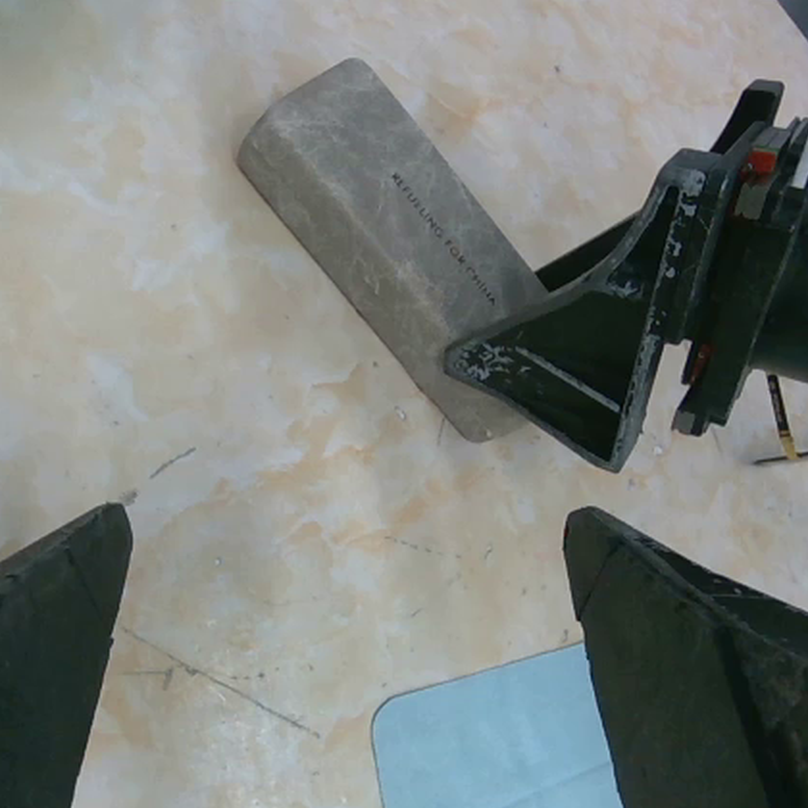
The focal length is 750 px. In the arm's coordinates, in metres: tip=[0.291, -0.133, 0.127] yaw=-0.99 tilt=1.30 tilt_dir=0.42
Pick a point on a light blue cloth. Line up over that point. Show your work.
Light blue cloth: pixel (493, 760)
Where the gripper would land: (173, 607)
Error right in the picture ≈ 0.133 m
Error up in the picture ≈ -0.048 m
Picture right, in the arm's axes = (cos(yaw), sin(yaw)) = (cos(-0.99), sin(-0.99)) = (0.549, -0.836)
Picture up, in the arm's axes = (-sin(yaw), cos(yaw)) = (0.836, 0.549)
Move = error right × picture right + error up × picture up = 0.133 × (0.549, -0.836) + (-0.048) × (0.836, 0.549) = (0.033, -0.138) m
New position = tip + move = (0.291, -0.133) + (0.033, -0.138) = (0.324, -0.271) m
Distance to move = √(0.033² + (-0.138)²) = 0.142 m
Lined up to begin with (within 0.02 m)? 0.142 ≥ 0.02, so no
